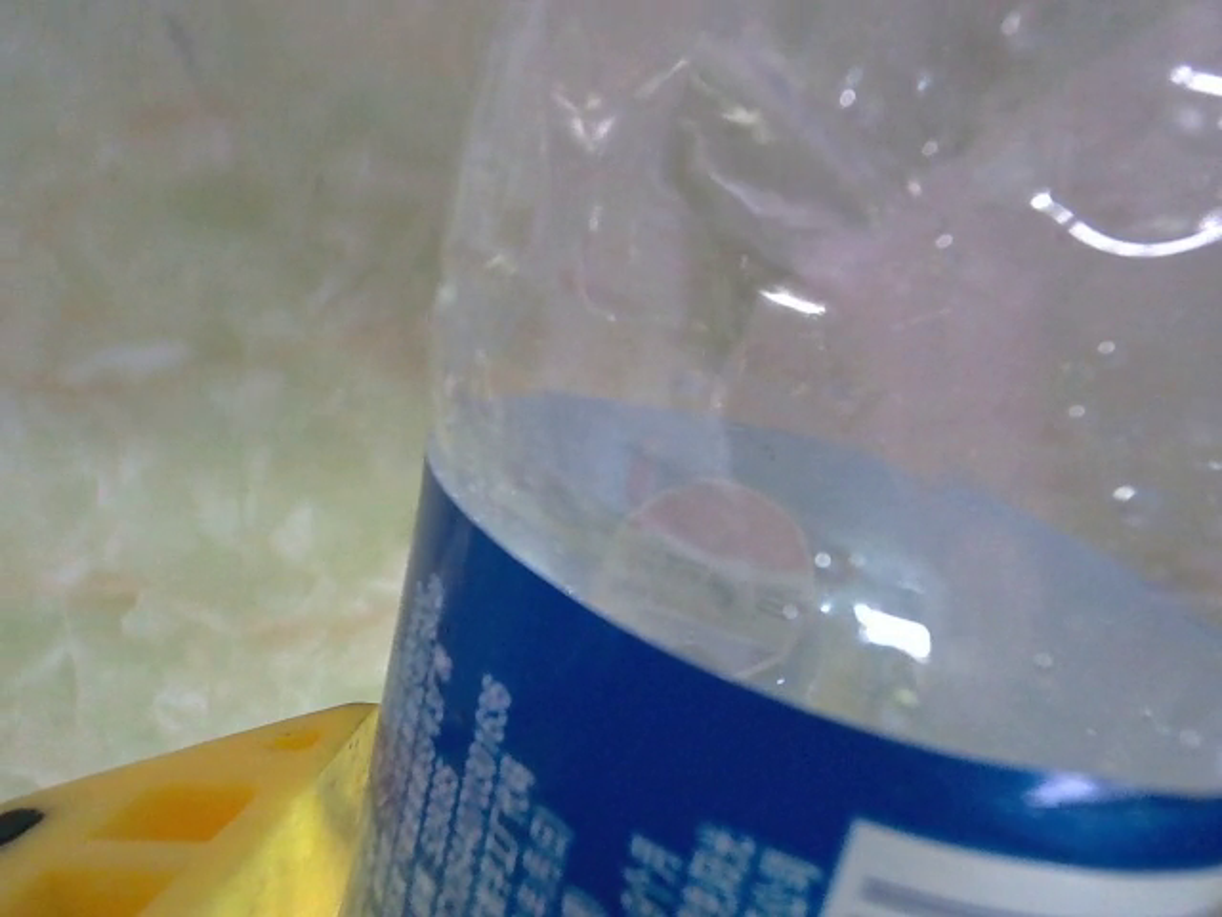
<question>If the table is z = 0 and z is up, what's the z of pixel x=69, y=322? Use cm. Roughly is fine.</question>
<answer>0</answer>
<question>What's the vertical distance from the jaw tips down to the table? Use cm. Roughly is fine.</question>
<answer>13</answer>
